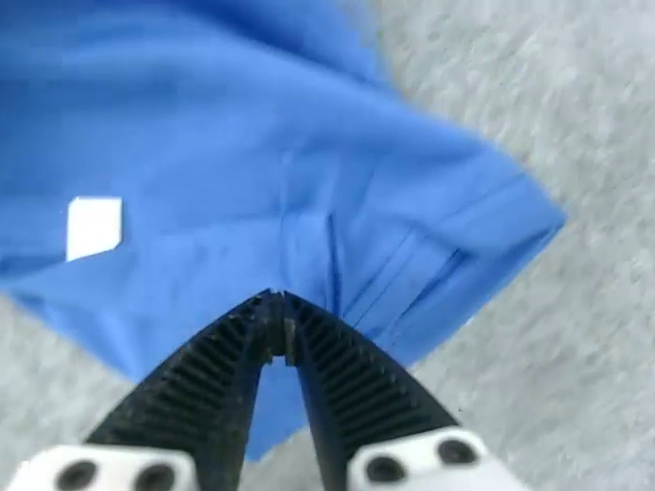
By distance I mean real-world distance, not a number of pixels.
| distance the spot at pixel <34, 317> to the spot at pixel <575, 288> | 22.0 cm |
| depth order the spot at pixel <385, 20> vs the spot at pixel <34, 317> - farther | the spot at pixel <34, 317> |
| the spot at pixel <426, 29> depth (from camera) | 15.7 cm |
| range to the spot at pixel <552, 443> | 23.0 cm |
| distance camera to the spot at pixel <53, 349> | 18.9 cm |
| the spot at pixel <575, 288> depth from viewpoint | 19.9 cm |
